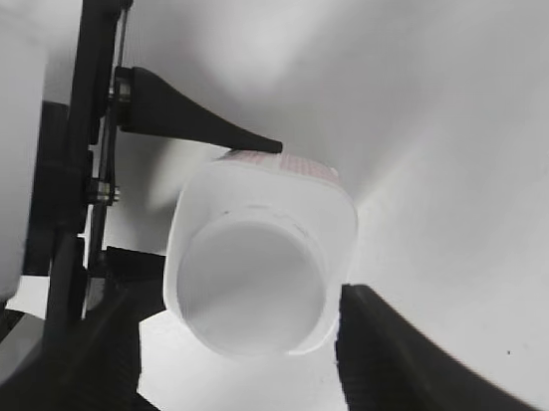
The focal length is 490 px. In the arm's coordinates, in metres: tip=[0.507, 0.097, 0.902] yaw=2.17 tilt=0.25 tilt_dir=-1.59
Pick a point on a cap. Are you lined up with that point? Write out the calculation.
Cap: pixel (256, 285)
Where the gripper would land: (241, 318)
Error right in the picture ≈ 0.003 m
Error up in the picture ≈ 0.008 m
Picture right, in the arm's axes = (cos(yaw), sin(yaw)) = (cos(2.17), sin(2.17)) = (-0.564, 0.826)
Picture up, in the arm's axes = (-sin(yaw), cos(yaw)) = (-0.826, -0.564)
Move = error right · picture right + error up · picture up = 0.003 · (-0.564, 0.826) + 0.008 · (-0.826, -0.564) = (-0.008, -0.002) m
Goal = tip + move = (0.507, 0.097) + (-0.008, -0.002) = (0.499, 0.095) m
Length of the move = √((-0.008)² + (-0.002)²) = 0.008 m
Lined up (within 0.02 m)? 0.008 < 0.02, so yes
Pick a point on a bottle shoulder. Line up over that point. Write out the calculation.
Bottle shoulder: pixel (321, 209)
Where the gripper would land: (241, 318)
Error right in the picture ≈ 0.018 m
Error up in the picture ≈ 0.021 m
Picture right, in the arm's axes = (cos(yaw), sin(yaw)) = (cos(2.17), sin(2.17)) = (-0.564, 0.826)
Picture up, in the arm's axes = (-sin(yaw), cos(yaw)) = (-0.826, -0.564)
Move = error right · picture right + error up · picture up = 0.018 · (-0.564, 0.826) + 0.021 · (-0.826, -0.564) = (-0.027, 0.003) m
Goal = tip + move = (0.507, 0.097) + (-0.027, 0.003) = (0.480, 0.100) m
Length of the move = √((-0.027)² + 0.003²) = 0.027 m
Lined up to begin with (within 0.02 m)? 0.027 ≥ 0.02, so no
